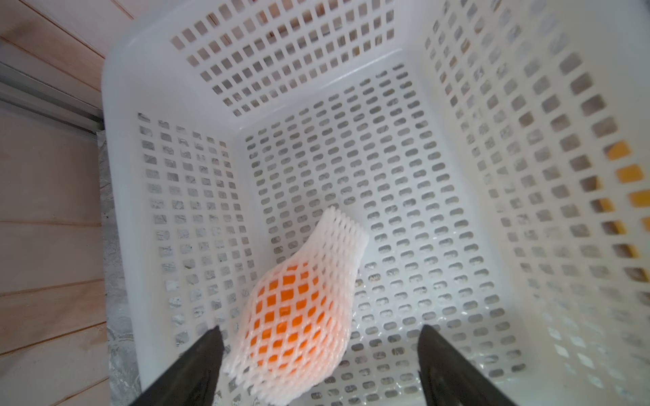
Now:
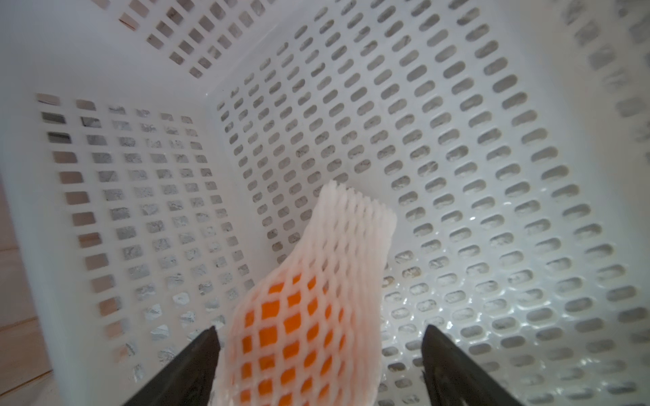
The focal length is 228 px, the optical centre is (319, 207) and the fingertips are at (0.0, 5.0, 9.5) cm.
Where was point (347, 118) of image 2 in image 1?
[343, 167]
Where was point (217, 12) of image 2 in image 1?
[265, 81]
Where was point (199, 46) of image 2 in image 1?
[246, 97]
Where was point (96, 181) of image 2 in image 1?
[166, 179]
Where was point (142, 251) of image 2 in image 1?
[188, 235]
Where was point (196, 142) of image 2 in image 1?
[227, 161]
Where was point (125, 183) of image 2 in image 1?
[182, 183]
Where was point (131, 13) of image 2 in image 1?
[210, 72]
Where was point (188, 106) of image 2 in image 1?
[225, 134]
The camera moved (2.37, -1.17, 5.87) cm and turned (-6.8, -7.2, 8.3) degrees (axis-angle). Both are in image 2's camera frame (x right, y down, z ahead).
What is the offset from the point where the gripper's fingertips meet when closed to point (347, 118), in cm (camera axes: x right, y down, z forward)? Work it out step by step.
Match in image 1: (343, 167)
Lens distortion: small
With the camera's turn undone = (343, 167) rotated by (6.8, 7.2, -8.3) degrees = (365, 132)
Shift in x = 365 - 347 = 18 px
Pixels from centre = 365 - 319 = 46 px
Depth = (focal length · move right - pixels from centre · move ahead) / shift = (228 · 2.37 - 46 · 5.87) / 18 = (540.36 - 270.02) / 18 = 270.34 / 18 = 15.0 cm
Right of the camera ≈ 1.9 cm
Down from the camera ≈ -5.5 cm
From the fingertips = (right, down, depth) - fingertips = (1.9, -5.5, 15.0) - (0.0, 5.0, 9.5) = (1.9, -10.5, 5.5) cm
Would closing now pinch that exact spot? no
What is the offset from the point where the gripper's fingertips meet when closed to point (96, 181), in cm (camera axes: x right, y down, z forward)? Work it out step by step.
Match in image 1: (166, 179)
Lens distortion: small
With the camera's turn undone = (166, 179) rotated by (6.8, 7.2, -8.3) degrees = (198, 173)
Shift in x = 198 - 96 = 102 px
Pixels from centre = 198 - 319 = -121 px
Depth = (focal length · move right - pixels from centre · move ahead) / shift = (228 · 2.37 - (-121) · 5.87) / 102 = (540.36 - (-710.27)) / 102 = 1250.63 / 102 = 12.3 cm
Right of the camera = (x - centre x) · depth / focal length = (96 - 319) · 12.3 / 228 = -12.0 cm
Down from the camera = (y - centre y) · depth / focal length = (181 - 207) · 12.3 / 228 = -1.4 cm
From the fingertips = (right, down, depth) - fingertips = (-12.0, -1.4, 12.3) - (0.0, 5.0, 9.5) = (-12.0, -6.4, 2.8) cm
Would closing now pinch that exact spot? no
